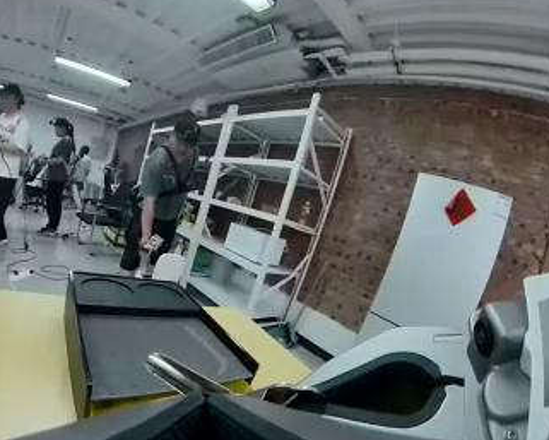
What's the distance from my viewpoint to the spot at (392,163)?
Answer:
The spot at (392,163) sits about 24.1 feet away.
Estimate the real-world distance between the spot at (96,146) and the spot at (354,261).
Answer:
Estimated: 63.2 feet.
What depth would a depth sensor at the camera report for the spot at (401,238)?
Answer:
16.2 feet.
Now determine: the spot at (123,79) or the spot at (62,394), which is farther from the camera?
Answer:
The farther one is the spot at (123,79).
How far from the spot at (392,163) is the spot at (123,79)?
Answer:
Estimated: 42.4 feet.
